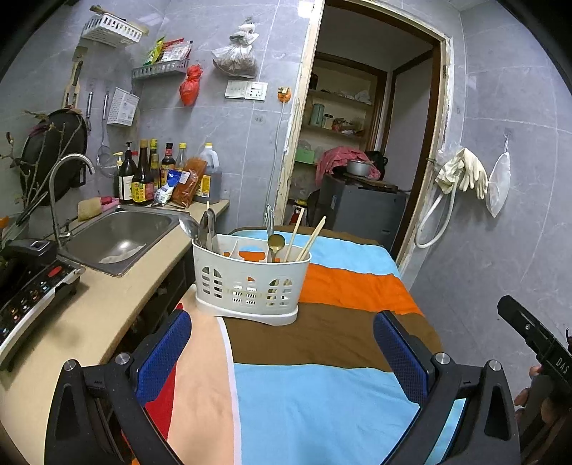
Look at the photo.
Operator: If you measured from the camera, would the table at (321, 378) or point (458, 169) be closer? Reply in plain English.
Robot: Between the table at (321, 378) and point (458, 169), the lens is nearest to the table at (321, 378).
Operator: in the picture how much farther away the hose at (458, 178) is than the gold spoon at (274, 244)
Reply in plain English.
Robot: The hose at (458, 178) is more remote from the camera than the gold spoon at (274, 244) by 13.0 inches.
Operator: Guess how far the steel sink at (118, 236) is from the lens. Reply in plain English.
Robot: Judging by eye, the steel sink at (118, 236) is 27.2 inches from the camera.
Operator: Is point (402, 92) nearer the camera than the white slotted utensil holder at (250, 283) is? (yes/no)
Robot: No.
Operator: Give me the range from the camera to the open doorway at (361, 143). Reply in plain English.
Robot: The open doorway at (361, 143) sits 77.8 inches from the camera.
Operator: depth from camera for point (319, 158)
Reply in plain English.
Robot: Looking through the camera, point (319, 158) is about 81.1 inches away.
Operator: Which is further into the scene, point (308, 96) or point (429, 173)? Reply in plain English.
Robot: Of point (308, 96) and point (429, 173), the more distant from the viewpoint is point (308, 96).
Operator: Report the depth value at point (132, 91). Reply in plain English.
Robot: Point (132, 91) has a depth from the camera of 24.6 inches.
